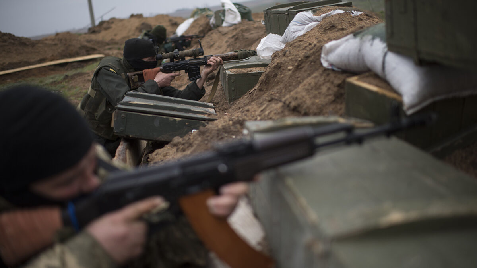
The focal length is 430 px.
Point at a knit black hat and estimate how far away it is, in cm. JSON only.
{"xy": [139, 53], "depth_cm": 327.6}
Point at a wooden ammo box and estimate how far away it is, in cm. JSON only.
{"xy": [159, 116], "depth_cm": 269.0}
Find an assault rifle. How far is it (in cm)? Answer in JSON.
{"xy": [183, 64], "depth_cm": 348.3}
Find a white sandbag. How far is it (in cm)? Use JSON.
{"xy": [307, 23], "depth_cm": 298.5}
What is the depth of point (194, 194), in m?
1.421
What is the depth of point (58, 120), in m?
1.364
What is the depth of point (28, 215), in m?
1.392
